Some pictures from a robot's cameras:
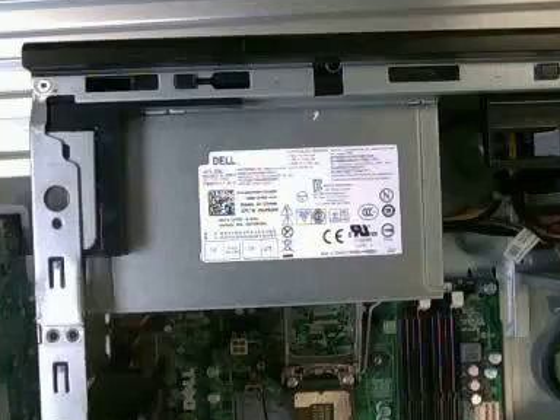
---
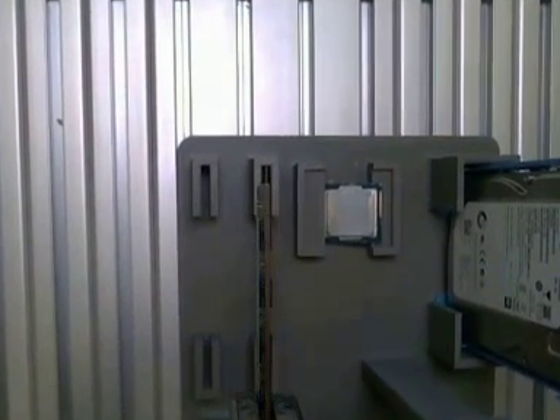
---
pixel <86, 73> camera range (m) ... 0.35
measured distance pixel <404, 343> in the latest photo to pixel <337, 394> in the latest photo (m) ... 0.05
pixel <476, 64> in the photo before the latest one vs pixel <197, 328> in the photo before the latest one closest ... pixel <476, 64> in the photo before the latest one
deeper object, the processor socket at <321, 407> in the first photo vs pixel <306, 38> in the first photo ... processor socket at <321, 407> in the first photo
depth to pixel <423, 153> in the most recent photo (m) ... 0.38
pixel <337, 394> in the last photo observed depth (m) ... 0.37
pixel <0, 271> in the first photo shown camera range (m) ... 0.30
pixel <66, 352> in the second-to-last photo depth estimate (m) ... 0.20
